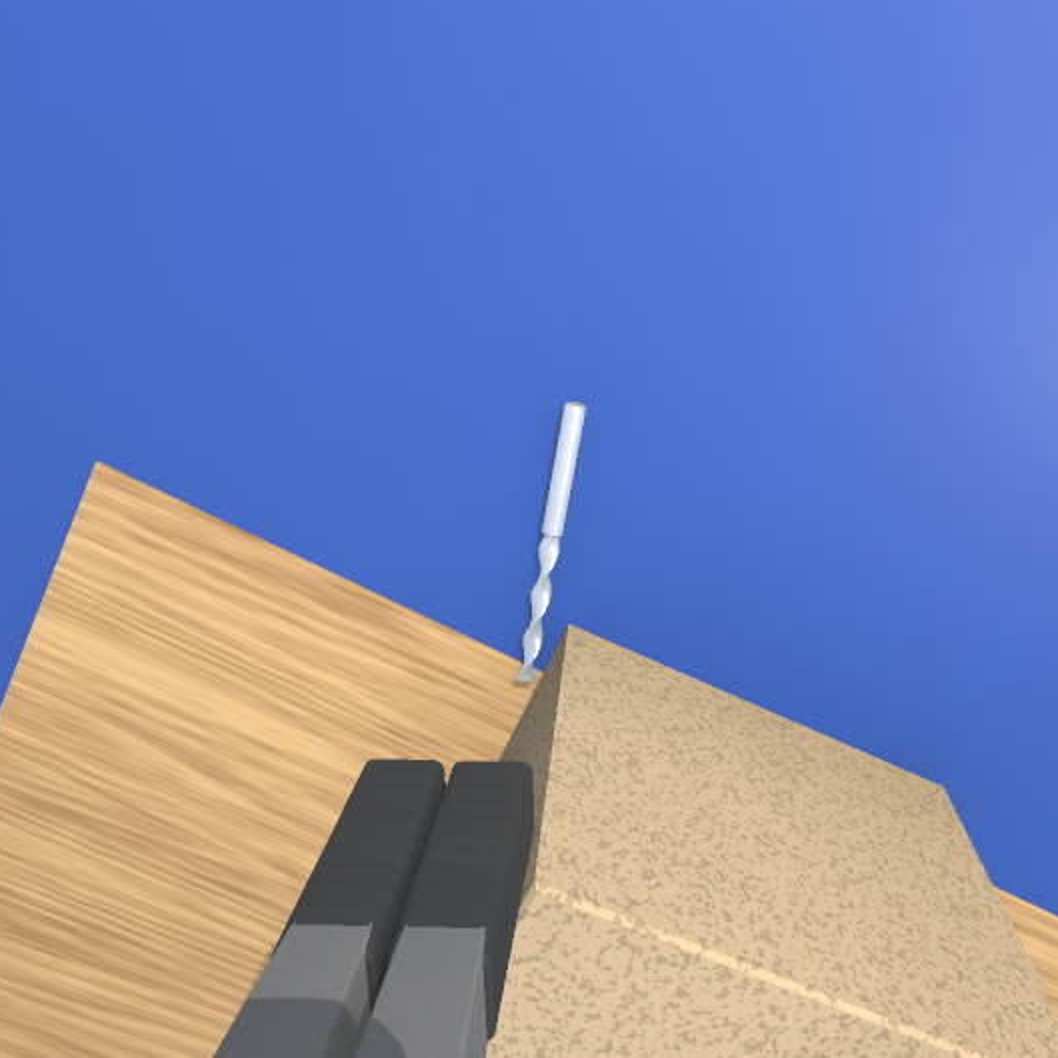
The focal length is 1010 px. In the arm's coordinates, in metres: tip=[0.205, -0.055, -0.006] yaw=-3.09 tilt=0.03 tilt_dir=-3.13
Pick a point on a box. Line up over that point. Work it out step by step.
Box: at (745, 889)
Spot straight below the gripper: (522, 543)
Error right in the image ≈ 0.038 m
Error up in the image ≈ -0.031 m
Image right, in the arm's axes = (cos(yaw), sin(yaw)) = (cos(-3.09), sin(-3.09)) = (-0.999, -0.052)
Image up, in the arm's axes = (-sin(yaw), cos(yaw)) = (0.052, -0.999)
Move = error right * image right + error up * image up = 0.038 * (-0.999, -0.052) + (-0.031) * (0.052, -0.999) = (-0.040, 0.029) m
Goal = tip + move = (0.205, -0.055) + (-0.040, 0.029) = (0.165, -0.026) m
Distance to move = sqrt((-0.040)^2 + 0.029^2) = 0.049 m
Lined up already (within 0.02 m)? 0.049 >= 0.02, so no
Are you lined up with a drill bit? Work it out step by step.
Drill bit: at (553, 529)
Spot straight below the gripper: (522, 543)
Error right in the image ≈ 0.006 m
Error up in the image ≈ 0.005 m
Image right, in the arm's axes = (cos(yaw), sin(yaw)) = (cos(-3.09), sin(-3.09)) = (-0.999, -0.052)
Image up, in the arm's axes = (-sin(yaw), cos(yaw)) = (0.052, -0.999)
Move = error right * image right + error up * image up = 0.006 * (-0.999, -0.052) + 0.005 * (0.052, -0.999) = (-0.006, -0.005) m
Goal = tip + move = (0.205, -0.055) + (-0.006, -0.005) = (0.199, -0.060) m
Distance to move = sqrt((-0.006)^2 + (-0.005)^2) = 0.008 m
Lined up (within 0.02 m)? 0.008 < 0.02, so yes
